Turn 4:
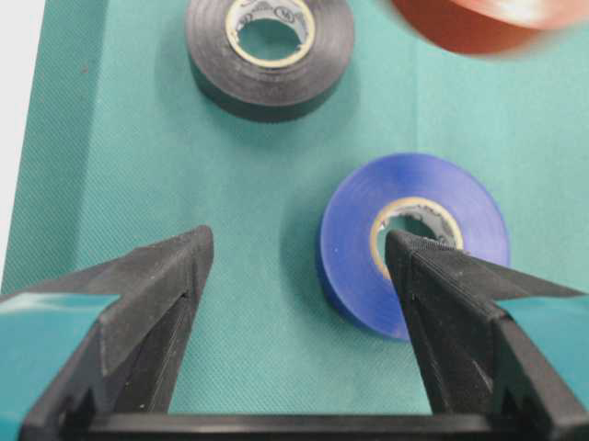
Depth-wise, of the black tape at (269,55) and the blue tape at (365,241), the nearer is the blue tape.
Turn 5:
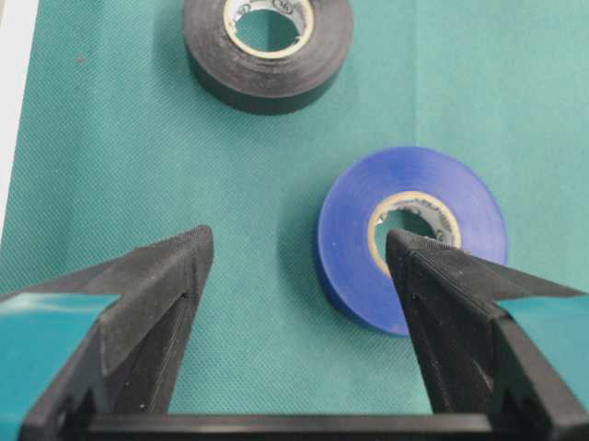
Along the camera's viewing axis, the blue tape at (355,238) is 22.0 centimeters out.
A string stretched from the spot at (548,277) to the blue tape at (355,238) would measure 8.9 centimeters.
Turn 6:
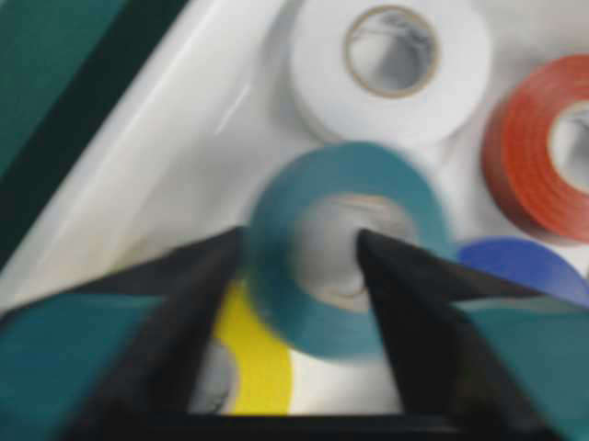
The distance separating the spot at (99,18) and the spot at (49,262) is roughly 10.3 centimeters.
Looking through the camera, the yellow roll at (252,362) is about 20.1 centimeters away.
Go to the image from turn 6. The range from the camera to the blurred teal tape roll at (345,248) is 17.1 centimeters.
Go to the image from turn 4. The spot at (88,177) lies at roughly 23.3 centimeters from the camera.
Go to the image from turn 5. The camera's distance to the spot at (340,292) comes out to 21.5 centimeters.
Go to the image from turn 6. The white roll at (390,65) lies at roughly 23.4 centimeters from the camera.
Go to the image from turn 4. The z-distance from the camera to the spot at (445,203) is 22.8 centimeters.
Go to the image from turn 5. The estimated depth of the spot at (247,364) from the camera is 22.1 centimeters.
